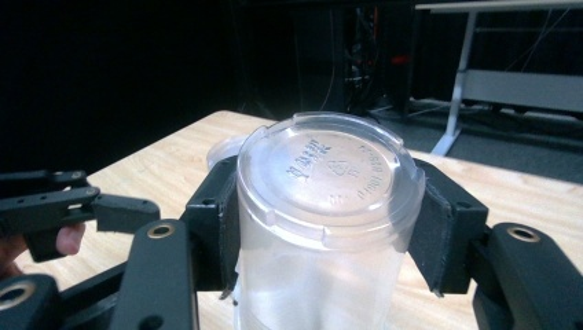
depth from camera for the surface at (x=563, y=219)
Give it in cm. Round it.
Roughly 35 centimetres

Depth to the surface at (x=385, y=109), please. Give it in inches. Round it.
Roughly 83 inches

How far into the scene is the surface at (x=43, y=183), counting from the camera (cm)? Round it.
Roughly 18 centimetres

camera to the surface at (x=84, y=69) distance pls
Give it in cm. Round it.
Roughly 95 centimetres

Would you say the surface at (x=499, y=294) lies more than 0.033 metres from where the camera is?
Yes

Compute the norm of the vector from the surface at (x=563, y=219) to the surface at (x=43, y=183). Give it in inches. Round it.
Roughly 20 inches

